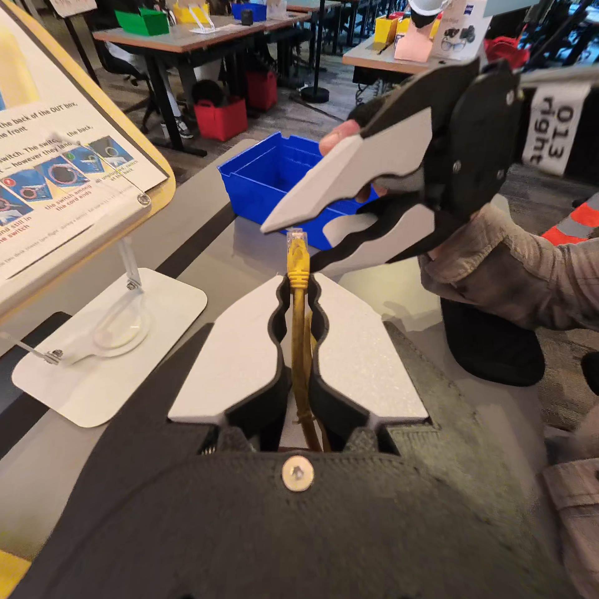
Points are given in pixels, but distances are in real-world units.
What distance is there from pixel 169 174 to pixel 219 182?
34.3 centimetres

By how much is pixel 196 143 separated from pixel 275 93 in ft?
4.476

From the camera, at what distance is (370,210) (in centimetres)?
17.7

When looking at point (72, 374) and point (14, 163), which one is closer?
point (14, 163)

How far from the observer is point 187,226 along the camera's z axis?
0.525 meters

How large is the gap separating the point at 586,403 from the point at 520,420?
1231 mm

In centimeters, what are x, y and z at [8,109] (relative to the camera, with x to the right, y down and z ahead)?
(-26.4, -17.2, 22.8)

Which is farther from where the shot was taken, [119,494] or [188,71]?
[188,71]

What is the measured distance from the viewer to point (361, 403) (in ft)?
0.216

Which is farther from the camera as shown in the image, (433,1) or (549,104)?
(433,1)

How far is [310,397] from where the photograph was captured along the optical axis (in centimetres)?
7.9

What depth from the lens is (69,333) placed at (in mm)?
364

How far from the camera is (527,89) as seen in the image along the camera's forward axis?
13.8cm

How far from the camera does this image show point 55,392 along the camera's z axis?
0.315 m

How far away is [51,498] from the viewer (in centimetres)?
25.8

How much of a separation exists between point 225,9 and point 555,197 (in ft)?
11.838

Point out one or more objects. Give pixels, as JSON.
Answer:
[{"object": "yellow ethernet cord", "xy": [299, 340]}, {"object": "clear stand", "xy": [129, 263]}, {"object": "blue bin", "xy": [259, 175]}]

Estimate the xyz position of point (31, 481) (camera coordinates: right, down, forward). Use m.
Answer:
(-0.283, 0.192, 0.266)
